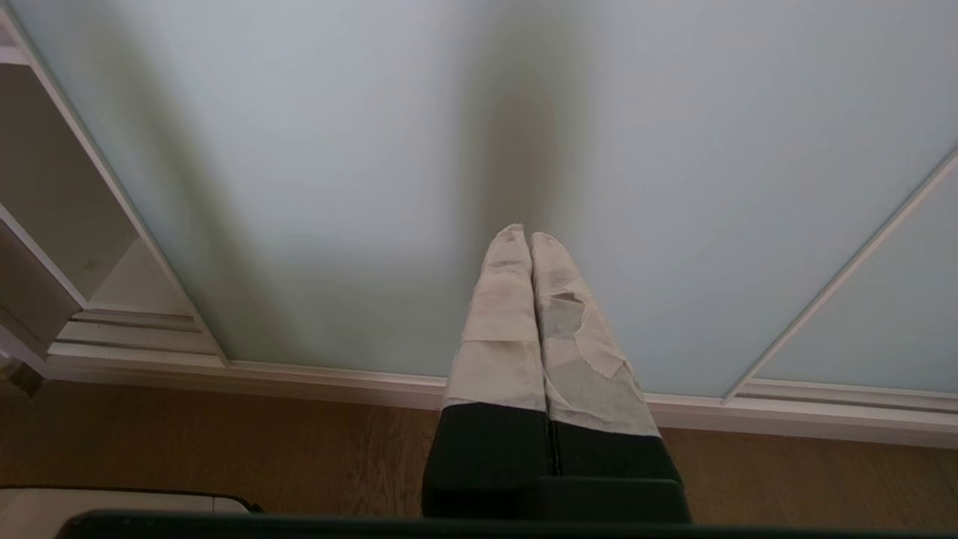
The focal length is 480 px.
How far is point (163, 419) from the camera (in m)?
0.806
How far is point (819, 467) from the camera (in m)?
0.851
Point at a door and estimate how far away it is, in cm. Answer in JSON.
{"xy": [449, 150], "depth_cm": 46.4}
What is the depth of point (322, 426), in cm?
81.6
